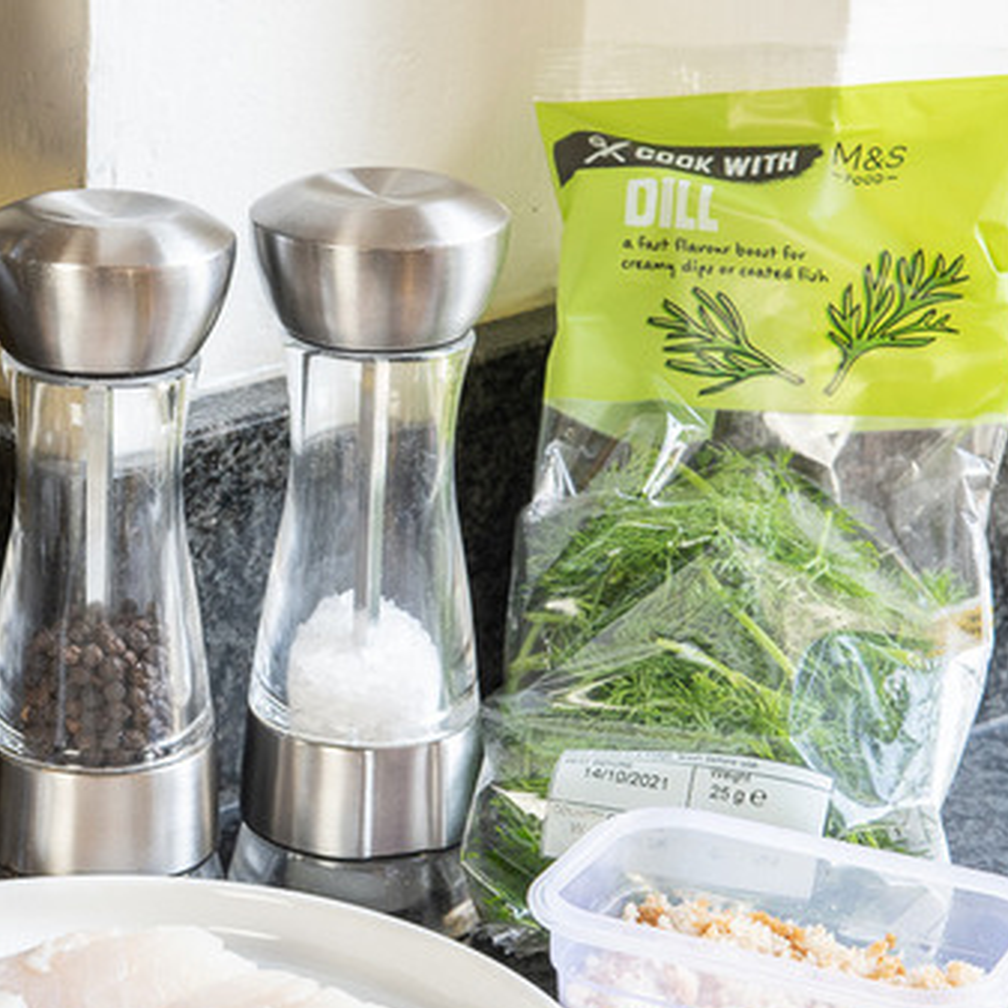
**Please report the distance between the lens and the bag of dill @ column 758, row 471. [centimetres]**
Roughly 92.5 centimetres.

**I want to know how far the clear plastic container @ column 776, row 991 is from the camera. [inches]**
Close to 31.6 inches.

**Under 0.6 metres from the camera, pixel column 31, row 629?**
Nope

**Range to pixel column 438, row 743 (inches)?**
That's 35.0 inches.

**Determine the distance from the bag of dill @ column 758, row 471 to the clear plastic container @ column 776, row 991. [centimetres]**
About 17.0 centimetres.

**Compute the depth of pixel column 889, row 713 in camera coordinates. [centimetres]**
Looks like 89.3 centimetres.

